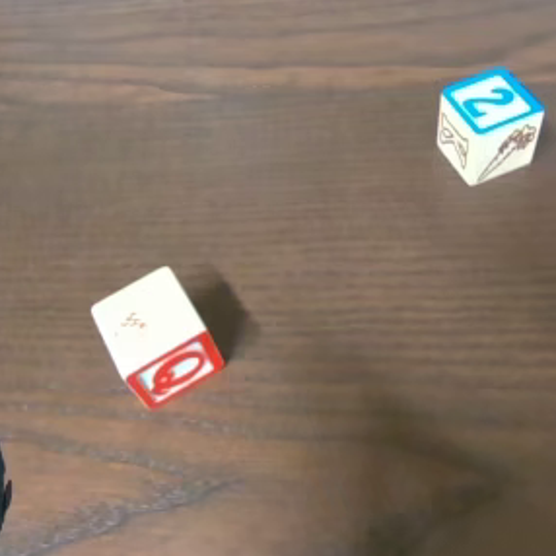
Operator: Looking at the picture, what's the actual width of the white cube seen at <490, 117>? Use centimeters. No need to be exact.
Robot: It's about 4 cm across.
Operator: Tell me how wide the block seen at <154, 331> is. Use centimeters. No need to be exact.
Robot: Probably around 3 cm.
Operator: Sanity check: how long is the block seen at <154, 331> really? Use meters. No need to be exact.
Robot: That's around 0.04 m.
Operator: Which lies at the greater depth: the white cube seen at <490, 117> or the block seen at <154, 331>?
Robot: The white cube is the more distant one.
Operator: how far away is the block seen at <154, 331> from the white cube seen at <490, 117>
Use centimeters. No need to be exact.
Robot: They're about 15 cm apart.
